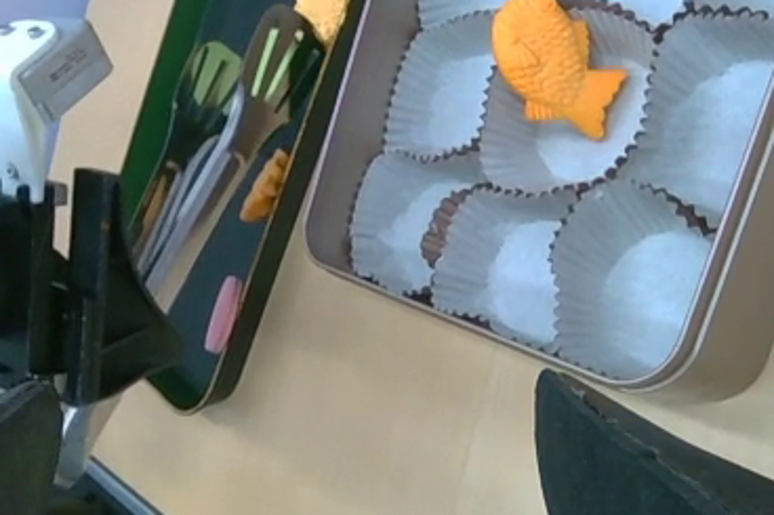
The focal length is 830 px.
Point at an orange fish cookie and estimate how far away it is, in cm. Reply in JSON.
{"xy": [541, 47], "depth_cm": 31.3}
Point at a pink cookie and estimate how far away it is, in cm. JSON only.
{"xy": [228, 299], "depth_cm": 46.8}
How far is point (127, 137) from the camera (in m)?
0.622
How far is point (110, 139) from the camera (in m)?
0.641
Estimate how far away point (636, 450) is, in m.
0.103
